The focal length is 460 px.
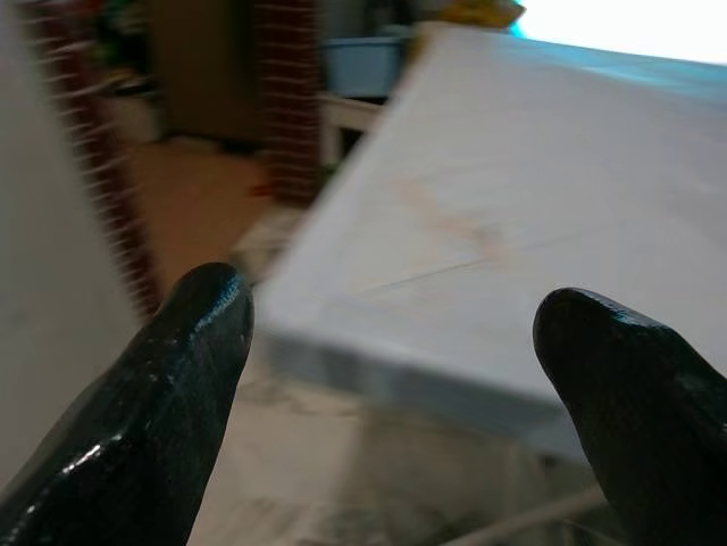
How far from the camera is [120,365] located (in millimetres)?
64

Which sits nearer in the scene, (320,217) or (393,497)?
(320,217)

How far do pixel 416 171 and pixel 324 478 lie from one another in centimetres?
69.9

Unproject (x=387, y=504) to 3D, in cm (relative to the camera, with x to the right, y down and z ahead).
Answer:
(3.6, 42.3, 84.9)

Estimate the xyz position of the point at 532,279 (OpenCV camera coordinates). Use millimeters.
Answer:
(99, 3, 280)

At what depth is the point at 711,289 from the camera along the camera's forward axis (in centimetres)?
28.1

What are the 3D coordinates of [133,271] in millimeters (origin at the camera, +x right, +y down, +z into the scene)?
(-413, -6, 807)

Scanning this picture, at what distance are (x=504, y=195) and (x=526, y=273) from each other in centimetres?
9.7

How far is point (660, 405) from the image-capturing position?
66 millimetres

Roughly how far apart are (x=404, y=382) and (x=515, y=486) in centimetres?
77.3

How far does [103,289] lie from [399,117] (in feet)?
1.985

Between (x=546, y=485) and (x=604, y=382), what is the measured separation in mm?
933

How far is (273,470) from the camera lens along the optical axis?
2.923ft

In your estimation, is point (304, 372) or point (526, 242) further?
point (526, 242)

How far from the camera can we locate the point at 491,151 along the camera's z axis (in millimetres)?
421

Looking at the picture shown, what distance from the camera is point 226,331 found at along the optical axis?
0.083 meters

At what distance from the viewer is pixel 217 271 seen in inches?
3.63

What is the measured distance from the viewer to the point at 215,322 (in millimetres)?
78

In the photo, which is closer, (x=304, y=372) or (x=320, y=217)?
(x=304, y=372)

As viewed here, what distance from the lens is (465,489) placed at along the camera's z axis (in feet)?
2.838

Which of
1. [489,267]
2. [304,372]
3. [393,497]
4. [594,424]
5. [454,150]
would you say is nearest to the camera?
[594,424]

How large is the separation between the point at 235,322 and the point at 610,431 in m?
0.069

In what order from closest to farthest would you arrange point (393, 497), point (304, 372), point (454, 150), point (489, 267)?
point (304, 372) → point (489, 267) → point (454, 150) → point (393, 497)
